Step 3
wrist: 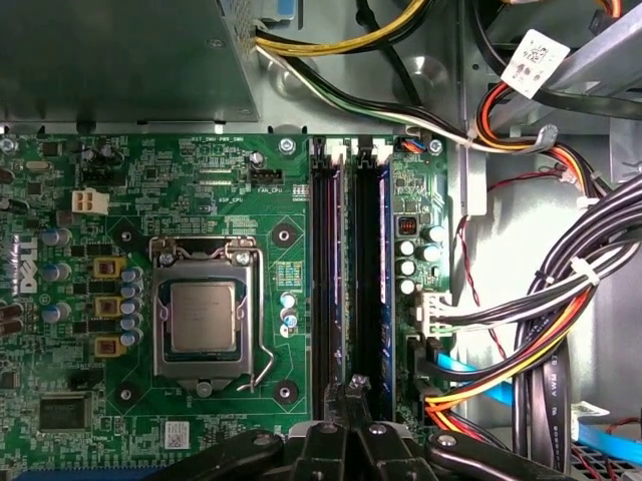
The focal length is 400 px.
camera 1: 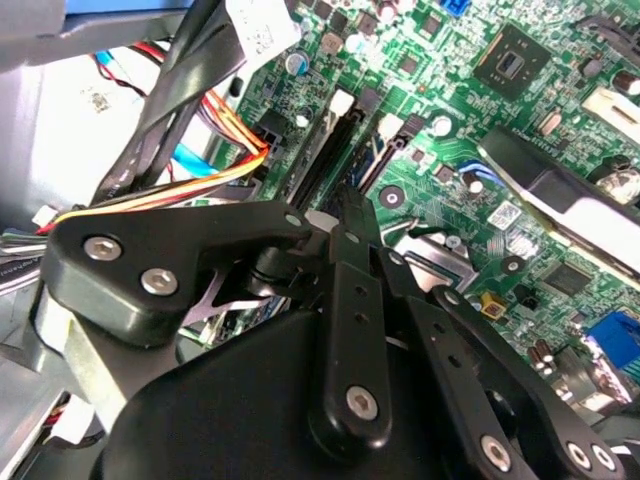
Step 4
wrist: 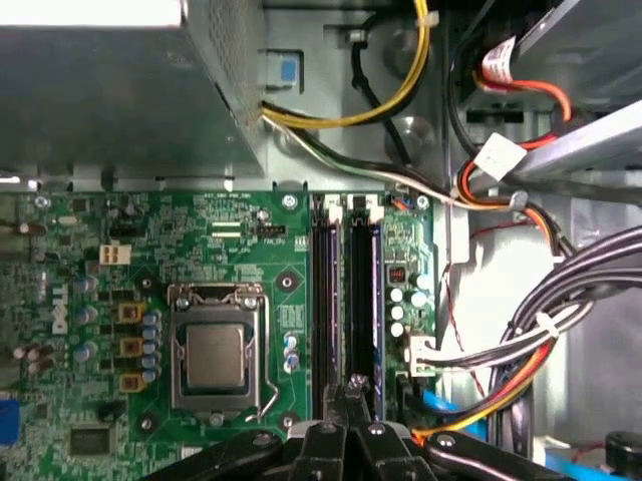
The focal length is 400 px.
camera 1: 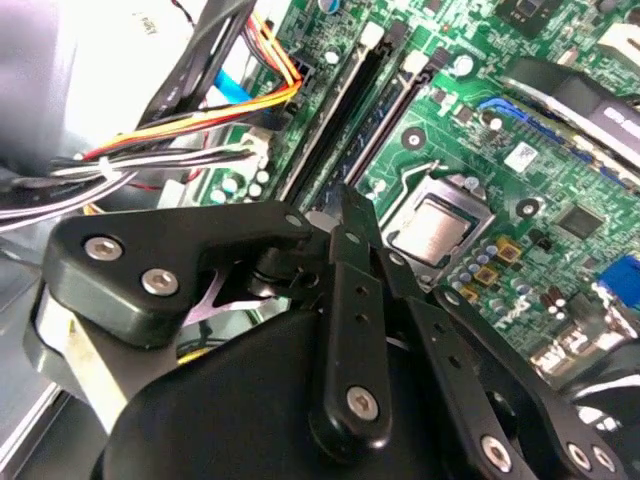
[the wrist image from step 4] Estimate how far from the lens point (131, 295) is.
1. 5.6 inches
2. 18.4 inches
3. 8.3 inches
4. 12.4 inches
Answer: 3. 8.3 inches
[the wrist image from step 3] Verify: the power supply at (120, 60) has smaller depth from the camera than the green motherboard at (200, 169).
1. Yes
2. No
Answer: 1. Yes
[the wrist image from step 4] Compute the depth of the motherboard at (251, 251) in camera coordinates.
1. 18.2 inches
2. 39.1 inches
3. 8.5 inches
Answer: 3. 8.5 inches
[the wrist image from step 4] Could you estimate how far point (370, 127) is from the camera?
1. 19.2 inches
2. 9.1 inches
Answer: 2. 9.1 inches
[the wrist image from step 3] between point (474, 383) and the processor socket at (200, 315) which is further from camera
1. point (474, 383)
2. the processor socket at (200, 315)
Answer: 2. the processor socket at (200, 315)
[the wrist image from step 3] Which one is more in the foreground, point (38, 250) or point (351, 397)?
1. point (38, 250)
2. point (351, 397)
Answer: 2. point (351, 397)
